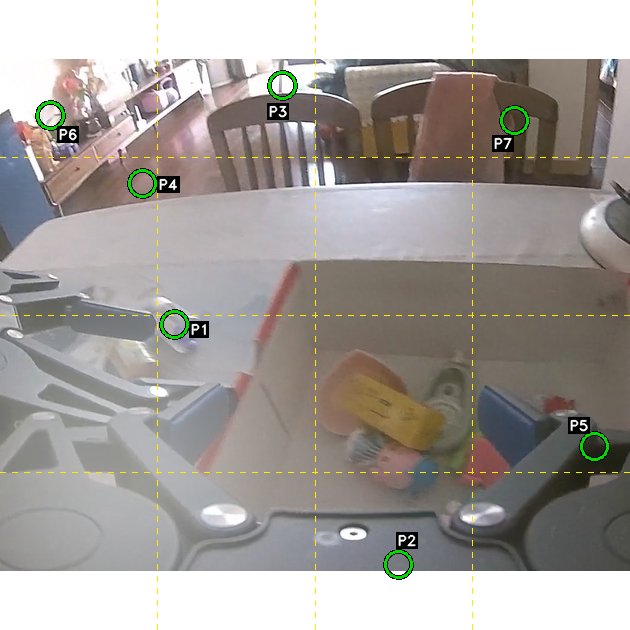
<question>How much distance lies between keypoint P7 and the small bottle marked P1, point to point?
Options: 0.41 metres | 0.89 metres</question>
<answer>0.89 metres</answer>
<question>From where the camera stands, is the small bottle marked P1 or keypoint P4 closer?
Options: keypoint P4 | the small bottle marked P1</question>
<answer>the small bottle marked P1</answer>
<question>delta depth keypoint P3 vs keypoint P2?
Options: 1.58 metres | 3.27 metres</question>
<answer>3.27 metres</answer>
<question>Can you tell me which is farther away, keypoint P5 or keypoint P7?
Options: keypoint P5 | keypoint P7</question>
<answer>keypoint P7</answer>
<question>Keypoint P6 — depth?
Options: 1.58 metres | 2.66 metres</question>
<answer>2.66 metres</answer>
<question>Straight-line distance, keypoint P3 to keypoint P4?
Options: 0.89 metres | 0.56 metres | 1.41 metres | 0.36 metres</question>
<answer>1.41 metres</answer>
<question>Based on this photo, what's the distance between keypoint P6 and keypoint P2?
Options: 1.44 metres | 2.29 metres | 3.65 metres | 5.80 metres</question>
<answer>3.65 metres</answer>
